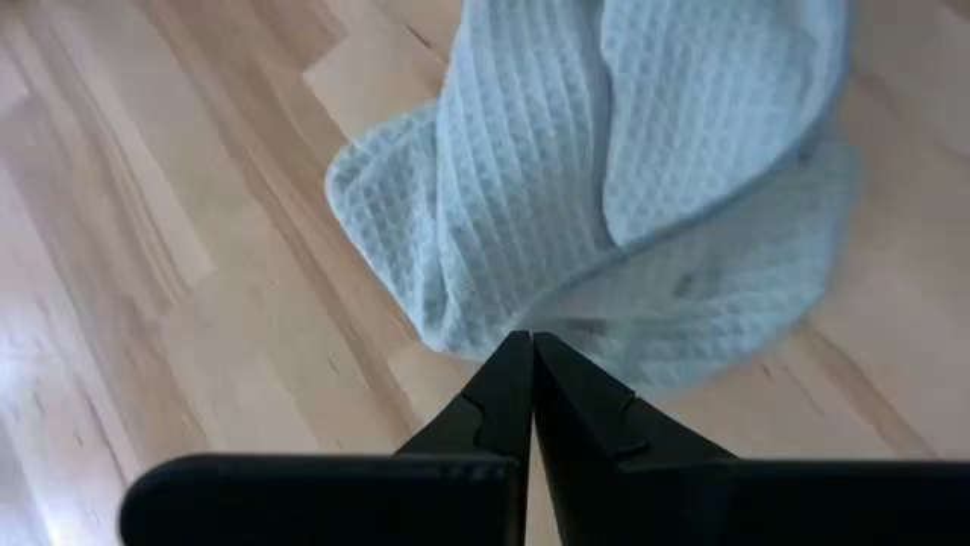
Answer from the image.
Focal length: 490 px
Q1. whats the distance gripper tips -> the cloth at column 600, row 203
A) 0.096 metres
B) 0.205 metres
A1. A

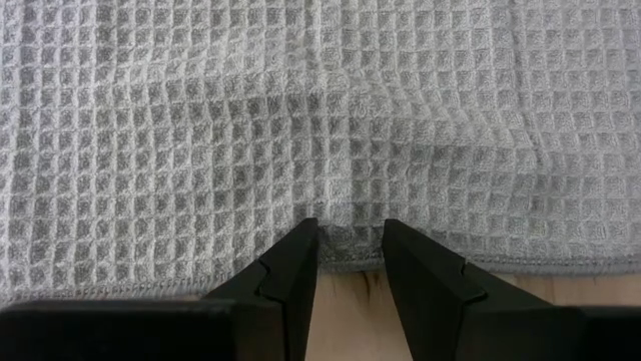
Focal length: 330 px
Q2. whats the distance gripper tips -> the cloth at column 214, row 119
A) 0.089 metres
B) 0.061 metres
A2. B

